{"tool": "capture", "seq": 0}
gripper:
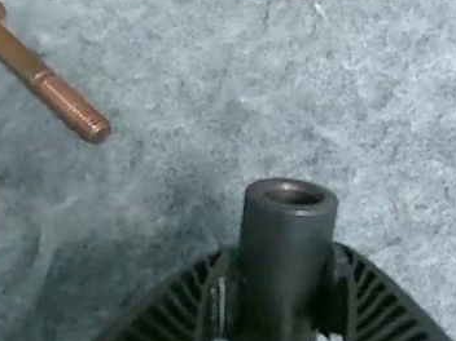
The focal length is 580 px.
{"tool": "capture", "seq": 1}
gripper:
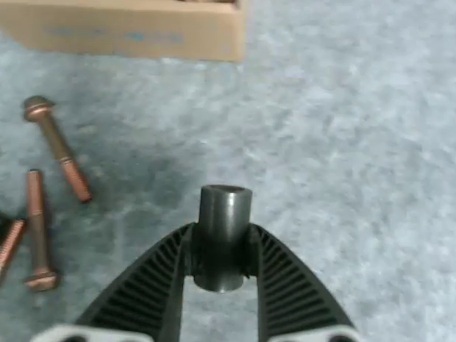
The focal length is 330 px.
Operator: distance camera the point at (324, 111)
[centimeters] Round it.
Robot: Approximately 20 centimetres
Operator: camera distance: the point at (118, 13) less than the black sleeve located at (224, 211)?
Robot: No
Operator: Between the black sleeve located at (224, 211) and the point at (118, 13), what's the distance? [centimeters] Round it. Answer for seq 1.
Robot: Approximately 13 centimetres
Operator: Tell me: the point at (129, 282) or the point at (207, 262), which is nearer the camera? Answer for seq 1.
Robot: The point at (129, 282)
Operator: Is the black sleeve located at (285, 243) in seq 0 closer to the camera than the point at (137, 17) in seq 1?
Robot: Yes
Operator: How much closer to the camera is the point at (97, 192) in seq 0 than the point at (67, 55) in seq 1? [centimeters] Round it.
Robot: 4 centimetres
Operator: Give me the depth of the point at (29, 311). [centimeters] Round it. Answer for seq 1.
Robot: Approximately 20 centimetres
